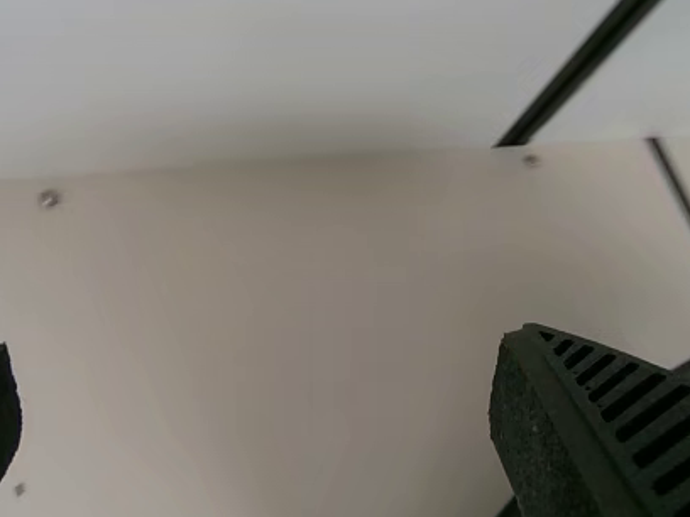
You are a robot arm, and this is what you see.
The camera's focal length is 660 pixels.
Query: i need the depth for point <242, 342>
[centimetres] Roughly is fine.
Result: 48 cm
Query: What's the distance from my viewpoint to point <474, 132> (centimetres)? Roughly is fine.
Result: 62 cm
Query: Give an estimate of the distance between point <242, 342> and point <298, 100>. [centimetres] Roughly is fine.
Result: 19 cm
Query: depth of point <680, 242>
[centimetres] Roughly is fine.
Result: 67 cm
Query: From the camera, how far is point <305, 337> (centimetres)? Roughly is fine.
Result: 50 cm
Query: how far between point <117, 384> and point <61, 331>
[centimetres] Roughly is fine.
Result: 5 cm
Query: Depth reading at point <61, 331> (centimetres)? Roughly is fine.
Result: 44 cm
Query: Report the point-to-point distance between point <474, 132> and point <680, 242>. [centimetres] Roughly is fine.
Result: 24 cm
